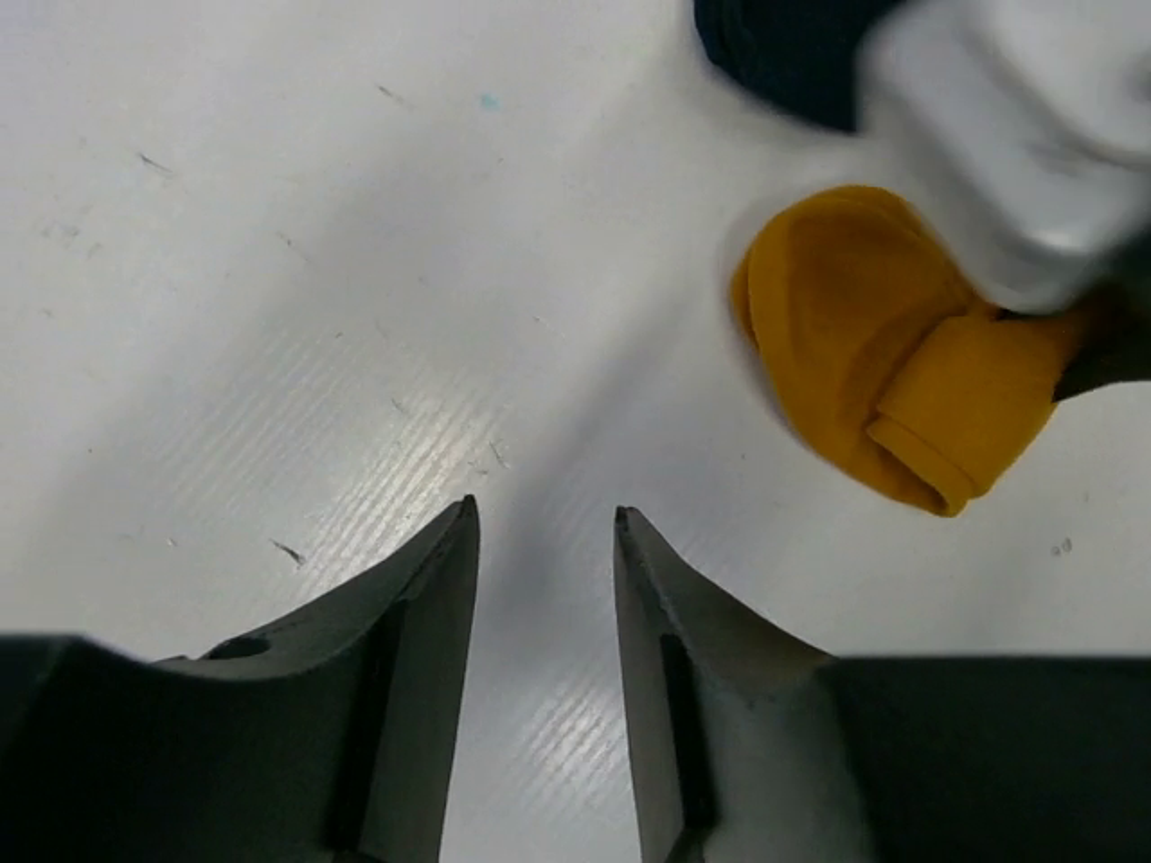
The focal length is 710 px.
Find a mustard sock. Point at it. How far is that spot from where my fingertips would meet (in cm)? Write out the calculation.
Where the fingertips would meet: pixel (544, 520), depth ≈ 14.9 cm
Mustard sock: pixel (905, 382), depth ≈ 22.6 cm
Ahead = object depth - fingertip depth = 22.6 - 14.9 = 7.7 cm
Right of the fingertips ≈ 11.3 cm
Down from the fingertips ≈ -3.5 cm
Total distance = √(ahead² + right² + down²) = √(7.7² + 11.3² + (-3.5)²) = 14.1 cm
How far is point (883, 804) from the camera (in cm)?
3.1
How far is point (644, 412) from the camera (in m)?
0.253
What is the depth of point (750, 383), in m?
0.257
